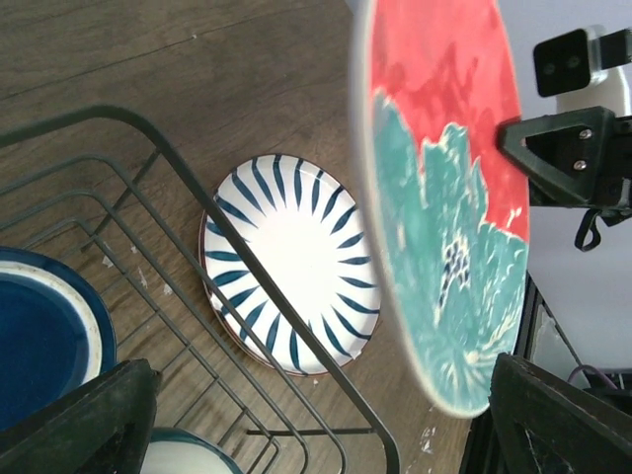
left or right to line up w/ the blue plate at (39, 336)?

left

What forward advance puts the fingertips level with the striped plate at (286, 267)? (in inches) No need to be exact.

9 inches

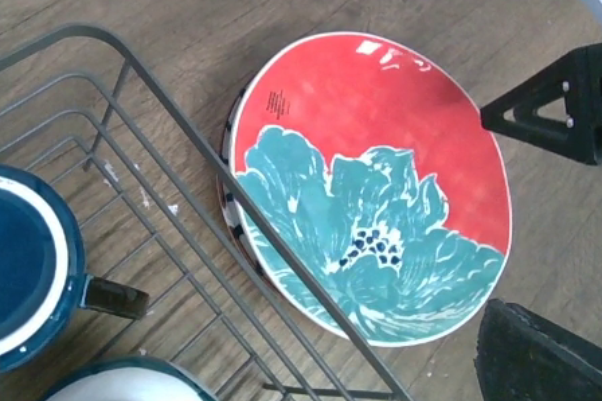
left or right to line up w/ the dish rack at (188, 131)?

left

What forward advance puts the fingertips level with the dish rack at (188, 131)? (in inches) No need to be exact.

6 inches

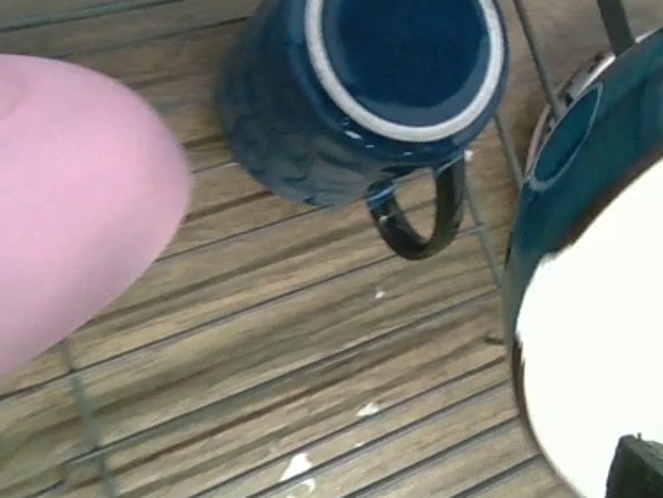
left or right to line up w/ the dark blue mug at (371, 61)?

right

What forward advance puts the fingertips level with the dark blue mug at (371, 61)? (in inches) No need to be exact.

6 inches

